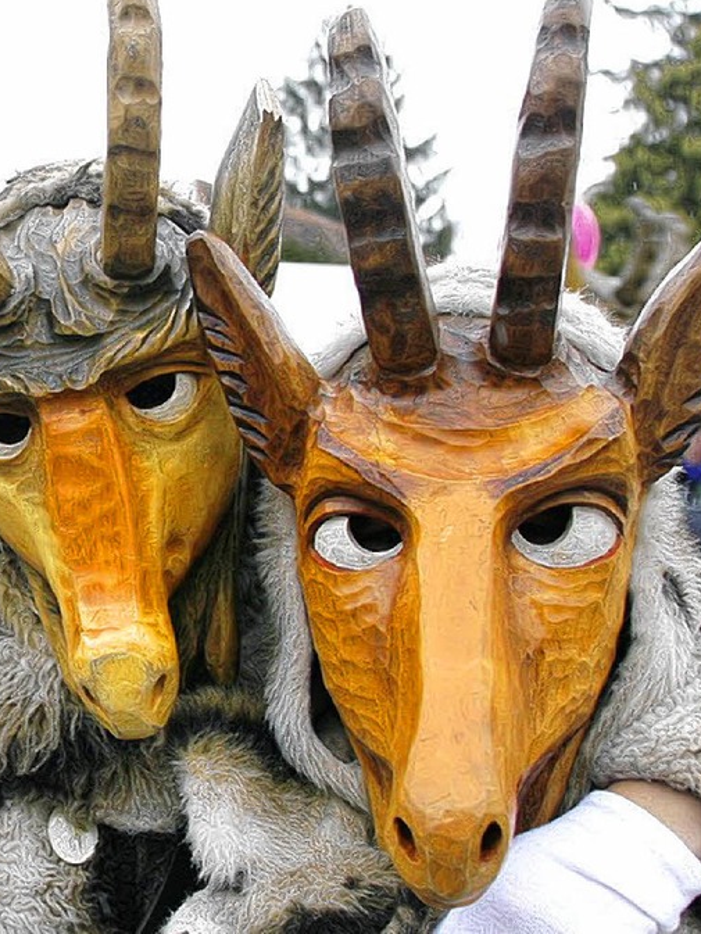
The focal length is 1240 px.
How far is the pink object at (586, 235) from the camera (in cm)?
222.1
